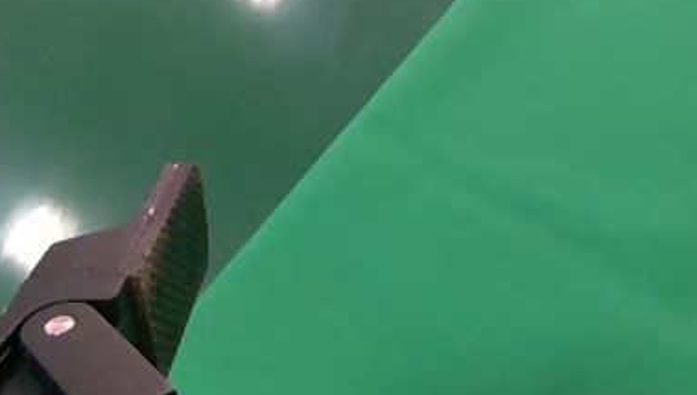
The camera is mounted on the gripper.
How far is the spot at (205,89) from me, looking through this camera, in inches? Around 25.4 in.
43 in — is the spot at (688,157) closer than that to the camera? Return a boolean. True
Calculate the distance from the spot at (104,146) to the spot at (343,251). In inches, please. Around 8.9 in.
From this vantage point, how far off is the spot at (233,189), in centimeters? Around 60.2 cm.
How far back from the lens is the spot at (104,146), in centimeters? Around 64.8 cm.
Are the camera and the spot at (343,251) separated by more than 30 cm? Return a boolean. True
